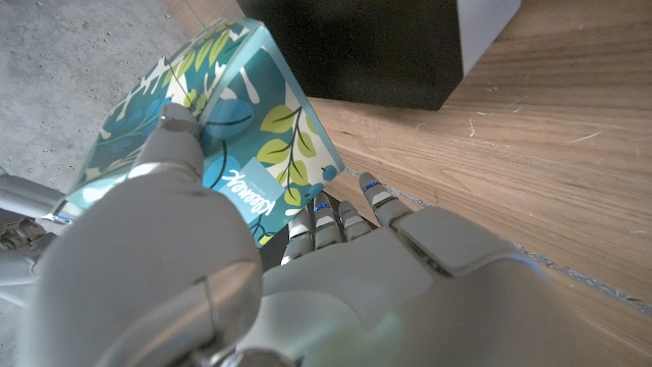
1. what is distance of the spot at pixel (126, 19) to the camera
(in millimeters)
648 millimeters.
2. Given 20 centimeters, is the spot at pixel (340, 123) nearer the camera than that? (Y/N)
N.
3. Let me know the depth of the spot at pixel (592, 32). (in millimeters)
116 millimeters.
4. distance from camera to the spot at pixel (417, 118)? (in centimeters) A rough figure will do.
25 centimeters.
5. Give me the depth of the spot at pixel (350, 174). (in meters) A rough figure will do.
0.53 meters.
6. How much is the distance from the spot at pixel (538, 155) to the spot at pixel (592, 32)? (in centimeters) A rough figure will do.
9 centimeters.
